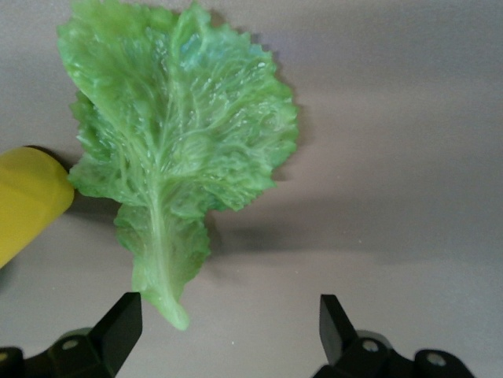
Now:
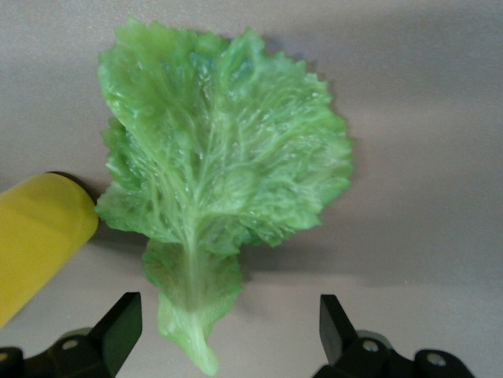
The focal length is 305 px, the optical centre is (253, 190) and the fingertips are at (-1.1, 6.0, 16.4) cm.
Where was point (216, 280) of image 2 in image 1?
[184, 243]
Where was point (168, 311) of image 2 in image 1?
[140, 272]
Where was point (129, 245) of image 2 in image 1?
[103, 215]
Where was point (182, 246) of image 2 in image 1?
[149, 209]
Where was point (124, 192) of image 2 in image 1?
[95, 163]
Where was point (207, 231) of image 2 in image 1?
[173, 196]
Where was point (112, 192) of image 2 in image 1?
[84, 163]
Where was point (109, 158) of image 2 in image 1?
[79, 130]
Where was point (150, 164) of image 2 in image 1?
[117, 135]
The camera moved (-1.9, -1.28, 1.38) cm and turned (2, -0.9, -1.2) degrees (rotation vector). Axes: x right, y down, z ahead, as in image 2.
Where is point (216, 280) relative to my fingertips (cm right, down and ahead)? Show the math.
Match in image 1: (184, 243)
Lens distortion: small
Corrected for the turn = (184, 243) rotated by (-2, 0.9, 1.2) degrees = (187, 252)
Parallax in x = 187 − 216 = -29 px
Pixels from centre = 187 − 253 = -66 px
Depth = (focal length × move right − pixels from centre × move ahead) / parallax = (305 × (-1.9) − (-66) × 1.38) / (-29) = (-579.5 − (-91.08)) / (-29) = -488.42 / (-29) = 16.8 cm
Right of the camera = (x − centre x) × depth / focal length = (216 − 253) × 16.8 / 305 = -2.0 cm
Down from the camera = (y − centre y) × depth / focal length = (280 − 190) × 16.8 / 305 = 5.0 cm
From the fingertips = (right, down, depth) − fingertips = (-2.0, 5.0, 16.8) − (-1.1, 6.0, 16.4) = (-0.9, -1.0, 0.4) cm
Between the fingers? maybe
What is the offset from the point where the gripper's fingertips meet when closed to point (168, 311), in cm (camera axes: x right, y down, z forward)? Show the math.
Match in image 1: (140, 272)
Lens distortion: small
Corrected for the turn = (140, 272) rotated by (-2, 0.9, 1.2) degrees = (143, 281)
Parallax in y = 281 − 311 = -30 px
Pixels from centre = 281 − 190 = 91 px
Depth = (focal length × move down − pixels from centre × move ahead) / parallax = (305 × (-1.28) − 91 × 1.38) / (-30) = (-390.4 − 125.58) / (-30) = -515.98 / (-30) = 17.2 cm
Right of the camera = (x − centre x) × depth / focal length = (168 − 253) × 17.2 / 305 = -4.8 cm
Down from the camera = (y − centre y) × depth / focal length = (311 − 190) × 17.2 / 305 = 6.8 cm
From the fingertips = (right, down, depth) − fingertips = (-4.8, 6.8, 17.2) − (-1.1, 6.0, 16.4) = (-3.7, 0.8, 0.8) cm
Between the fingers? maybe
